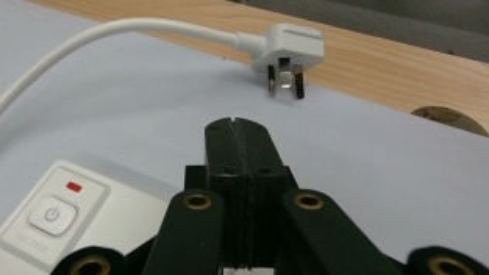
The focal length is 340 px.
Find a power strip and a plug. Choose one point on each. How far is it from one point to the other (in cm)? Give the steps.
Power strip: at (82, 210), depth ≈ 13.5 cm
Plug: at (292, 50), depth ≈ 18.9 cm
Difference in the image plane ≈ 12.4 cm
Depth difference = 18.9 − 13.5 = 5.4 cm
Distance = √(difference in the image plane² + depth difference²) = √(12.4² + 5.4²) = 13.5 cm
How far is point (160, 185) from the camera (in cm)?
17.1
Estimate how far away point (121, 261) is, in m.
0.06
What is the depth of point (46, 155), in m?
0.18
